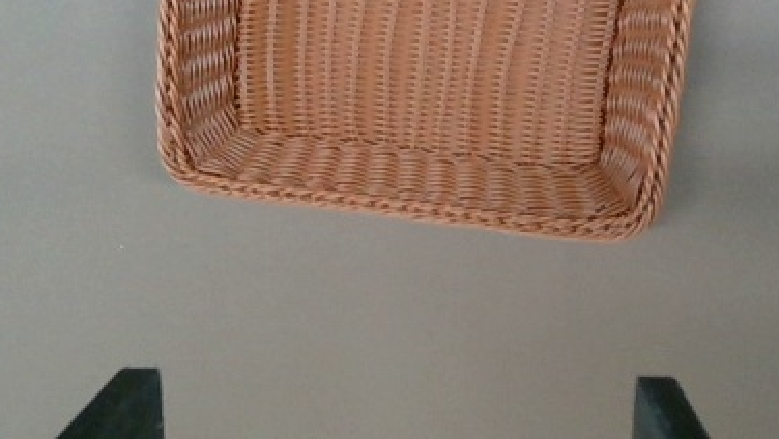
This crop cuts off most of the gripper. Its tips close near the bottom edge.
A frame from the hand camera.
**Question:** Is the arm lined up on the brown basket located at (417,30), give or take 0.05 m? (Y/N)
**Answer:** N

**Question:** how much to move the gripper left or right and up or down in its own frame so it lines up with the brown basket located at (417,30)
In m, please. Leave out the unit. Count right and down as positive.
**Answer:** -0.014, -0.088

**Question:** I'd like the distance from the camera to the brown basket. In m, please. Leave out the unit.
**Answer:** 0.582

